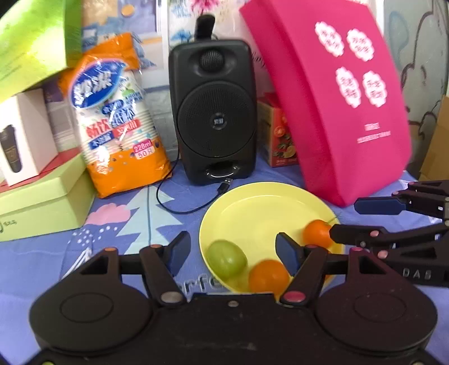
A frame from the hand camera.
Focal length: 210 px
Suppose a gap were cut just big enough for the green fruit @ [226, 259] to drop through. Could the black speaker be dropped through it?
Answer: No.
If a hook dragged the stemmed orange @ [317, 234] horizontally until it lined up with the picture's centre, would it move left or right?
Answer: Left.
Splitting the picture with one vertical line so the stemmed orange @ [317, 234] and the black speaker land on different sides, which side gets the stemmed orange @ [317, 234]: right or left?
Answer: Right.
